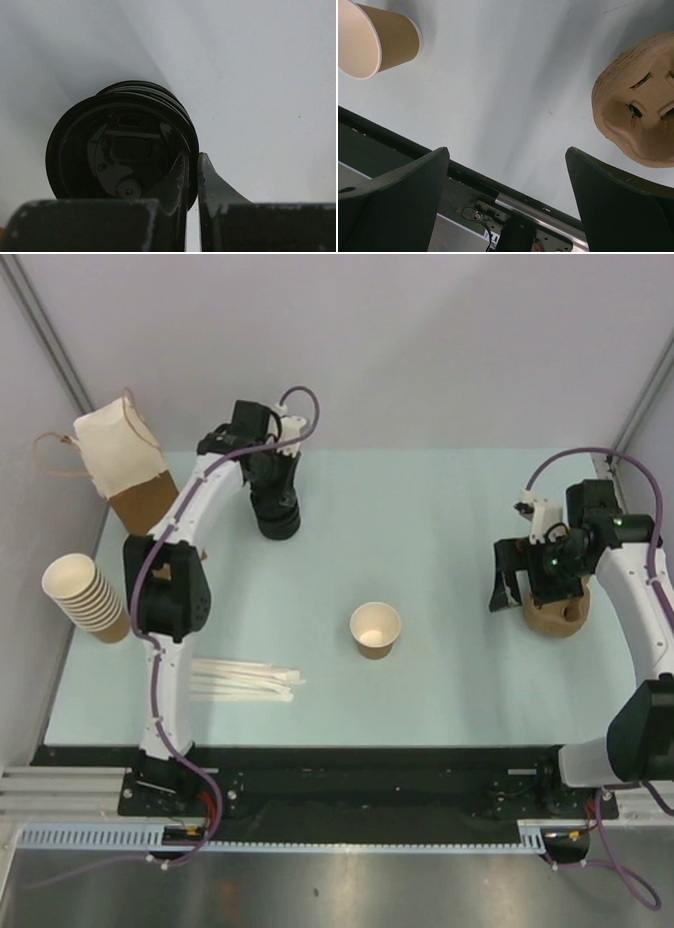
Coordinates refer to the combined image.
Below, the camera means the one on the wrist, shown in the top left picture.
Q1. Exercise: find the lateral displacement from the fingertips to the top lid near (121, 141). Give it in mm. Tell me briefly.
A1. 47 millimetres to the left.

